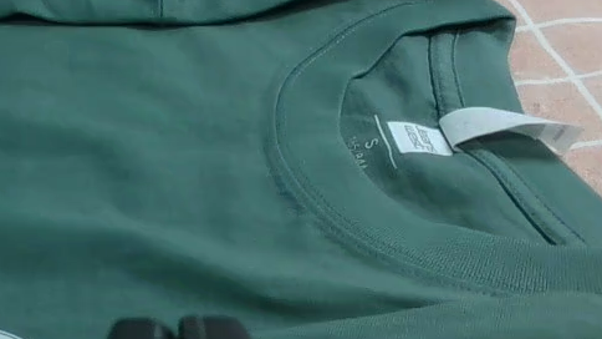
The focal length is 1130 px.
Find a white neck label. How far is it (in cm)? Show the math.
Location: (480, 124)
Opposite edges: (439, 124), (579, 134)
Span in the image = √((579 - 439)² + (134 - 124)²) = 140 px
Physical span ≈ 4.7 cm
Depth = focal length · physical span / span in the image = 1130 · 4.7 / 140 = 37.9 cm
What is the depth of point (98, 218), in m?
0.36
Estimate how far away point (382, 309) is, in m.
0.33
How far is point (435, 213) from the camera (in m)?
0.36
